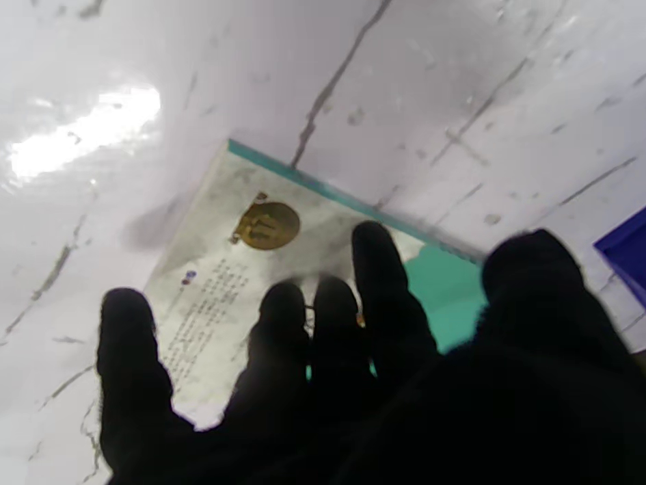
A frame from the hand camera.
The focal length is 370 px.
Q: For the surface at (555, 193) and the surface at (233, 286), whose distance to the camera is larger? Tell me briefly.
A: The surface at (555, 193) lies farther out.
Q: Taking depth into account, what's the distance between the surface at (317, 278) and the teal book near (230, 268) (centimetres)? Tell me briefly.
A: I'd say 4.2 centimetres.
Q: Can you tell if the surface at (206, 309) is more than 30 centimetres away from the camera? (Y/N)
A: N
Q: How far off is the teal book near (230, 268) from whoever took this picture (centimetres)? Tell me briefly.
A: Depth: 16.2 centimetres.
